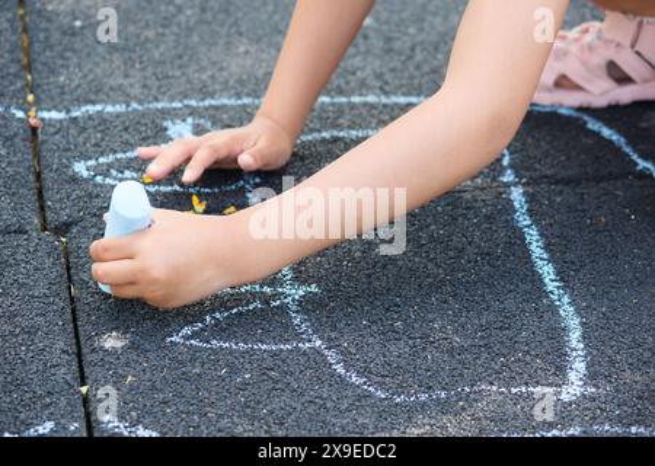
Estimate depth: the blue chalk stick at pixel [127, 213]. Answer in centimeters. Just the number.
120.4

